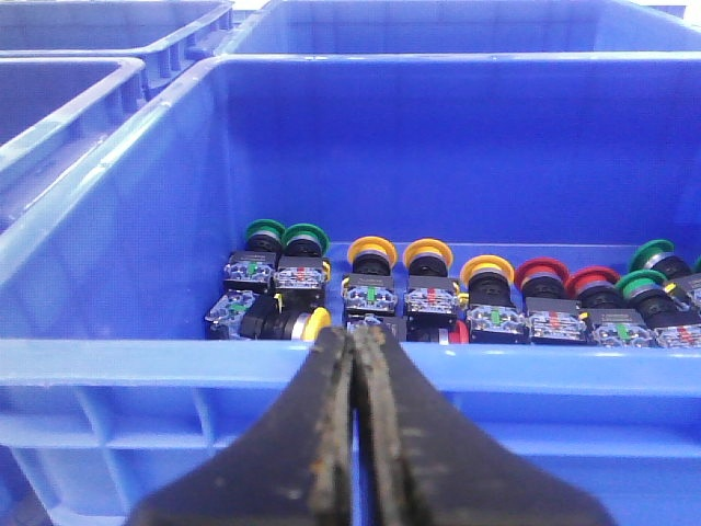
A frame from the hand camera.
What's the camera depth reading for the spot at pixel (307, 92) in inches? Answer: 15.6
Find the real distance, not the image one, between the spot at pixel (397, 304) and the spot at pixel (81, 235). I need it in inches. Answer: 8.1
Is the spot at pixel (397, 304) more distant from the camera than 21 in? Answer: no
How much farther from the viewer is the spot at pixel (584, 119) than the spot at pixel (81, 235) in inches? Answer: 7.5
